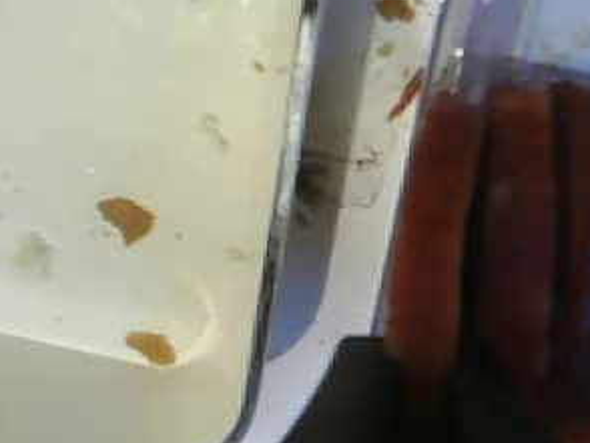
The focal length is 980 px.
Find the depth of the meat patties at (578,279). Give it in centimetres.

The range from the camera to the meat patties at (578,279) is 12.3 cm.

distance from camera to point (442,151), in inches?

The depth of point (442,151) is 4.8 in.

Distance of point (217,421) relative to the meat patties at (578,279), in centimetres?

The distance from the meat patties at (578,279) to point (217,421) is 10.5 cm.

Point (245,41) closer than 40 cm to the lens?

yes

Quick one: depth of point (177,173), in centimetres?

Point (177,173) appears at a camera distance of 19.4 cm.

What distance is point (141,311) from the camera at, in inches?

The range from the camera to point (141,311) is 8.4 in.

